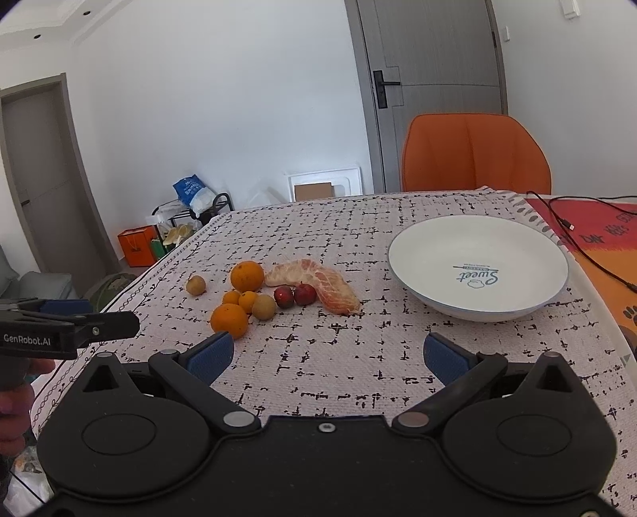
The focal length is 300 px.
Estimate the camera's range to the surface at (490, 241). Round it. 34 cm
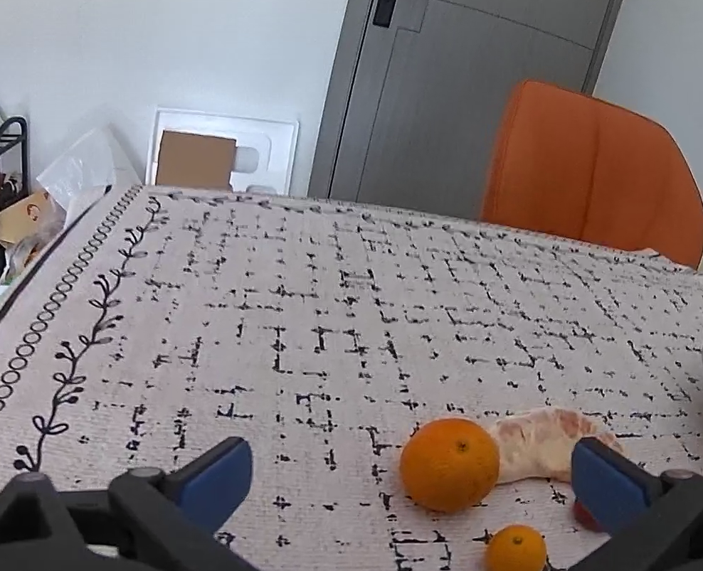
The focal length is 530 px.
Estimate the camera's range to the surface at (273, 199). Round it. 48 cm
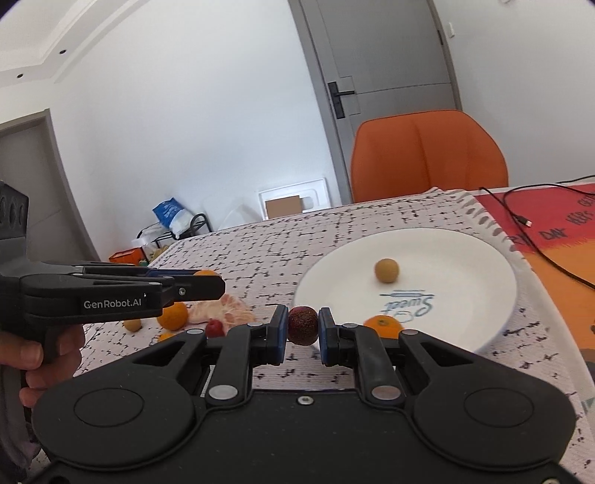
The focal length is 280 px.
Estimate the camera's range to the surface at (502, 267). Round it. 21 cm
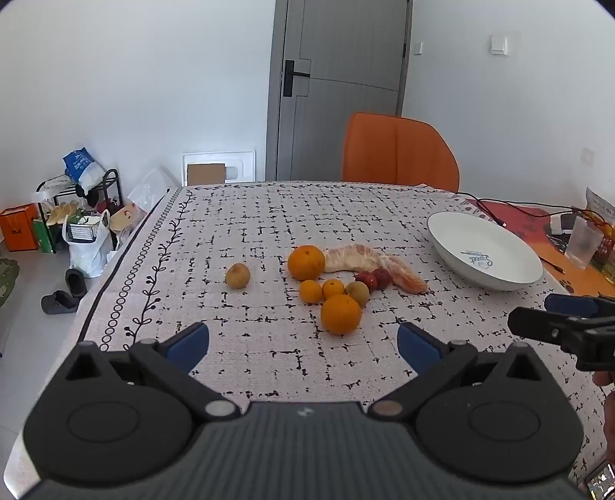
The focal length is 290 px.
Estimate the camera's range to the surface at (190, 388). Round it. 6 cm
